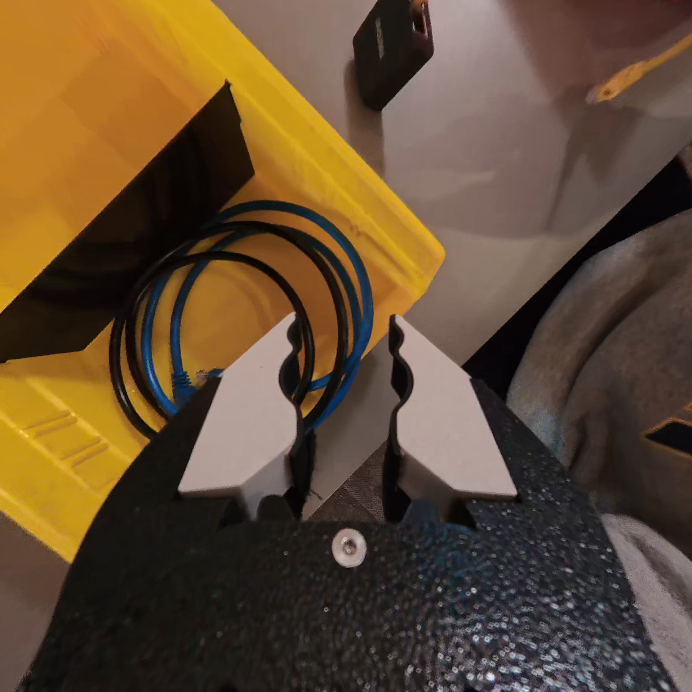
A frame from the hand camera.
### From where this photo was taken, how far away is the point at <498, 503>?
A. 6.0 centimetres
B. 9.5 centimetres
A.

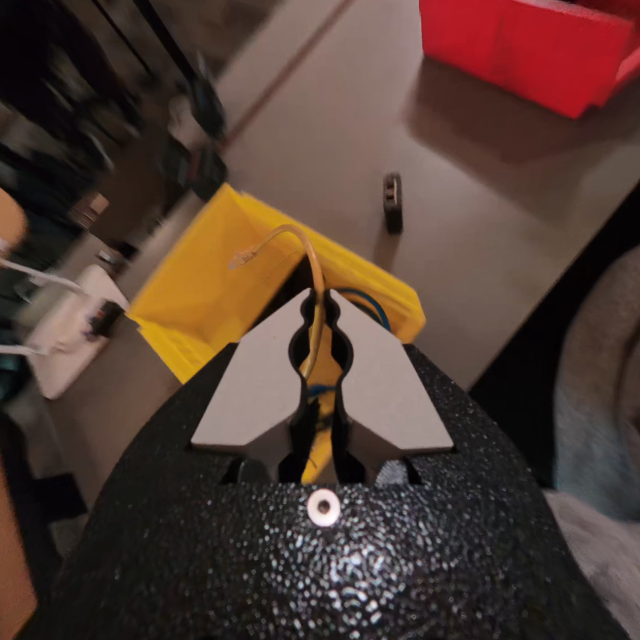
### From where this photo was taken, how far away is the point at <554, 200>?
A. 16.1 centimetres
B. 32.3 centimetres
B.

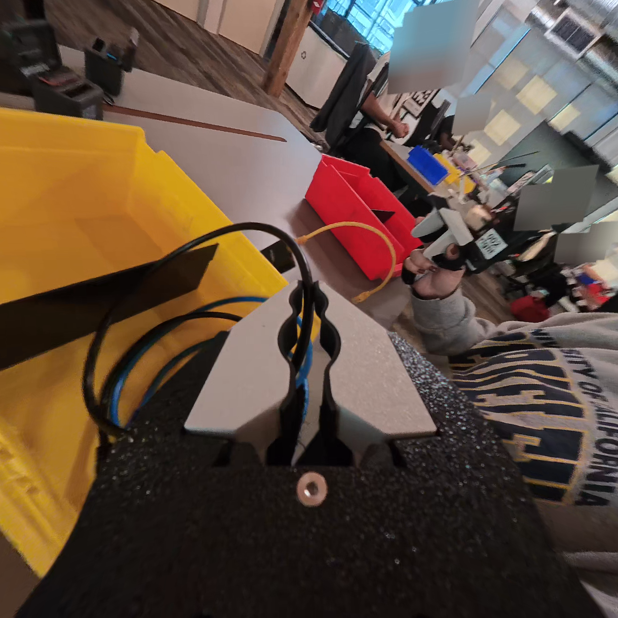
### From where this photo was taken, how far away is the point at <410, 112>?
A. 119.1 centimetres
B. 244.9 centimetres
B.

